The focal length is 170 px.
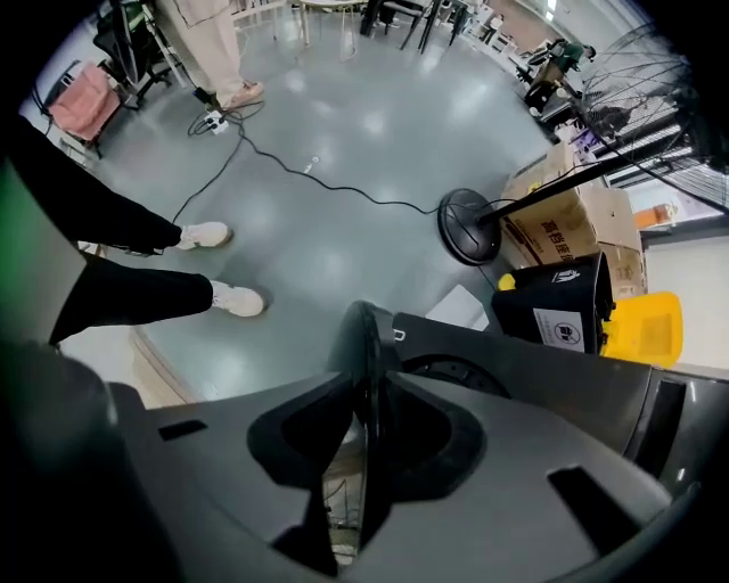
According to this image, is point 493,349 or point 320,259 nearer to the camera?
point 493,349

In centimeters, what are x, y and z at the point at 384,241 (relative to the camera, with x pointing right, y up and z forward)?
(7.4, 20.8, 72.7)

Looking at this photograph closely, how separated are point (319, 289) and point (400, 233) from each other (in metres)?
0.426

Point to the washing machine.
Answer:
(537, 382)

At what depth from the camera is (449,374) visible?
0.284m

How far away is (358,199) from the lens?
2.319ft

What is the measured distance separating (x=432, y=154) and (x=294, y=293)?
1.020 meters

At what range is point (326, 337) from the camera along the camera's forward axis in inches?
26.52

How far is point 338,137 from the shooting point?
2.260ft

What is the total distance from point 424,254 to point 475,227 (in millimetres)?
322

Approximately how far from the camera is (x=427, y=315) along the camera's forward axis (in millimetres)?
748

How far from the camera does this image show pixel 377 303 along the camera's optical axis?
0.716 meters

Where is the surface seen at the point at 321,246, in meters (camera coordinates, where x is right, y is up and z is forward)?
(-0.185, 0.177, 0.677)

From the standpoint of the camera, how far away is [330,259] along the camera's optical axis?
2.242 ft

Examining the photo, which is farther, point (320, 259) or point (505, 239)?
point (505, 239)

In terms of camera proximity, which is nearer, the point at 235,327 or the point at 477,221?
the point at 235,327

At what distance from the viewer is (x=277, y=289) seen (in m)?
0.642

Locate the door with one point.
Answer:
(367, 328)

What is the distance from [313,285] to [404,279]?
0.386 m
